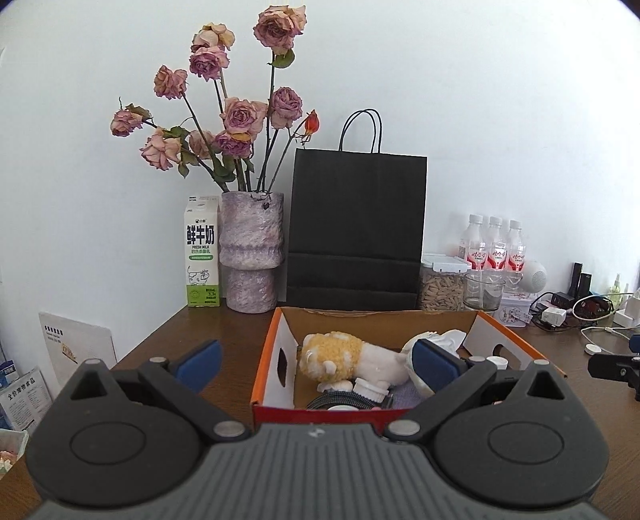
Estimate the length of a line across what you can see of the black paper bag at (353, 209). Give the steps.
Physical span ≈ 25.0 cm
Edges: (291, 205), (423, 214)
Apparent span = √((423 − 291)² + (214 − 205)²) = 132 px
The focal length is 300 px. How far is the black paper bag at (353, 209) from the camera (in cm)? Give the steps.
Depth = focal length × physical span / apparent span = 300 × 25.0 / 132 = 56.8 cm
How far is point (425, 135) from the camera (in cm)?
61.1
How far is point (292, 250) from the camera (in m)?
0.57
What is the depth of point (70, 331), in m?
0.76
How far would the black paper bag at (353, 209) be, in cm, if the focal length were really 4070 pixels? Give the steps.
Depth = focal length × physical span / apparent span = 4070 × 25.0 / 132 = 770.8 cm
